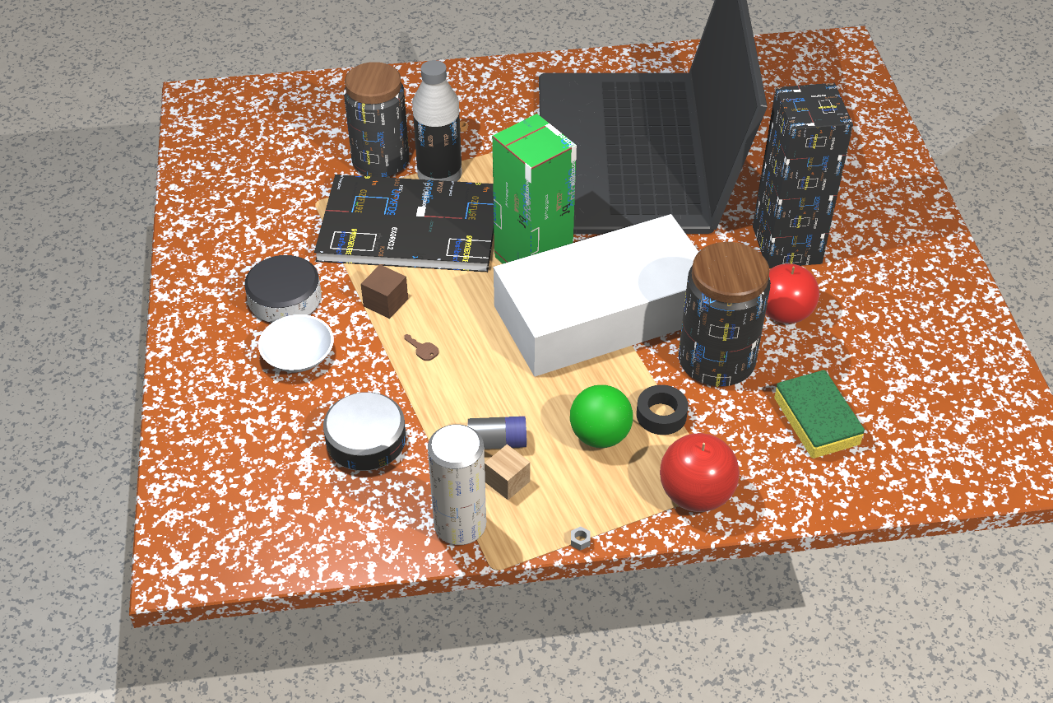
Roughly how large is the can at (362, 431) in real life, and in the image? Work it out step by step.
True size ≈ 8.4 cm
Opposite edges: (324, 435), (405, 427)
Apparent size = sqrt((405 - 324)^2 + (435 - 427)^2) = 81 px
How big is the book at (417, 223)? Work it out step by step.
True size ≈ 20.9 cm
Opposite edges: (323, 217), (494, 228)
Apparent size = sqrt((494 - 323)^2 + (228 - 217)^2) = 171 px
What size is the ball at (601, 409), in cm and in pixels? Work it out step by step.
True size ≈ 6.5 cm
Opposite edges: (601, 384), (601, 447)
Apparent size = 447 - 384 = 63 px
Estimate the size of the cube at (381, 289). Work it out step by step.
True size ≈ 5.3 cm
Opposite edges: (363, 281), (405, 301)
Apparent size = sqrt((405 - 363)^2 + (301 - 281)^2) = 47 px
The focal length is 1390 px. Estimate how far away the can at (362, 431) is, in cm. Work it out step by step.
Depth = focal length * true size / apparent size = 1390 * 8.4 / 81 = 144.1 cm
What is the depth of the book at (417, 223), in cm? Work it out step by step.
Depth = focal length * true size / apparent size = 1390 * 20.9 / 171 = 169.9 cm
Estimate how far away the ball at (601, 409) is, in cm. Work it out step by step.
Depth = focal length * true size / apparent size = 1390 * 6.5 / 63 = 143.4 cm
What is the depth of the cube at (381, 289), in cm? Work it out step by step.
Depth = focal length * true size / apparent size = 1390 * 5.3 / 47 = 156.7 cm
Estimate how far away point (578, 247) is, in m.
1.589
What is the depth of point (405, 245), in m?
1.662
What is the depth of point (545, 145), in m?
1.521
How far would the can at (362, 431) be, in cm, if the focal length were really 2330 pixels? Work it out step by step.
Depth = focal length * true size / apparent size = 2330 * 8.4 / 81 = 241.6 cm
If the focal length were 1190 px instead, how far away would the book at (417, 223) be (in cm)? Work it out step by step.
Depth = focal length * true size / apparent size = 1190 * 20.9 / 171 = 145.4 cm
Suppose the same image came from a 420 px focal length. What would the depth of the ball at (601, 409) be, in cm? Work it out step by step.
Depth = focal length * true size / apparent size = 420 * 6.5 / 63 = 43.3 cm
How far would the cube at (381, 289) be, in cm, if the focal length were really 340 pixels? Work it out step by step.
Depth = focal length * true size / apparent size = 340 * 5.3 / 47 = 38.3 cm
